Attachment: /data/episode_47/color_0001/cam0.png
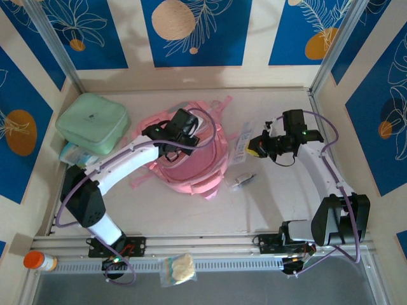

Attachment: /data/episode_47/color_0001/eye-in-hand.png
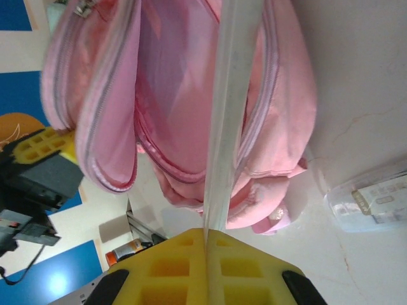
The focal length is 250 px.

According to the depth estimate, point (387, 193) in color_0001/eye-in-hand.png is 20.0 cm from the camera.
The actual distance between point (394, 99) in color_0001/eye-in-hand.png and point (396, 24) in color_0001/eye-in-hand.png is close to 5.2 cm.
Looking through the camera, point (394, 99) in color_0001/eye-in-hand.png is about 18.2 cm away.
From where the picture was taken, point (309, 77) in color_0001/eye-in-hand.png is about 19.9 cm away.
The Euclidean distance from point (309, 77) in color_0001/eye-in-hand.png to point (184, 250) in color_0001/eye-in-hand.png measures 17.8 cm.
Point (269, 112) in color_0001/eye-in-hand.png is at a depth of 19.6 cm.
